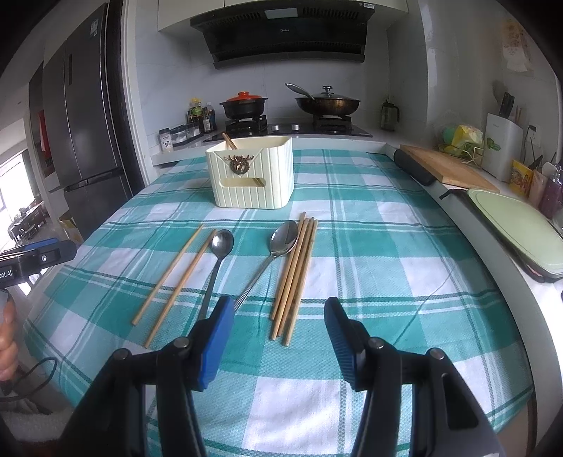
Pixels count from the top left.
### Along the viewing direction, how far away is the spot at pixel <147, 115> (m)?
0.746 m

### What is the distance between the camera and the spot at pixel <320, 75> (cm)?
99.5 cm

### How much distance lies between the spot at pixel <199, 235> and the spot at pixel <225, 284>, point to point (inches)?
5.4 in

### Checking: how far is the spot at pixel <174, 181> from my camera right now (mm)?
649 mm

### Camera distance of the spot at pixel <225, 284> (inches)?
10.9 in

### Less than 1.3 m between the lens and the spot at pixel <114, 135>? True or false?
True

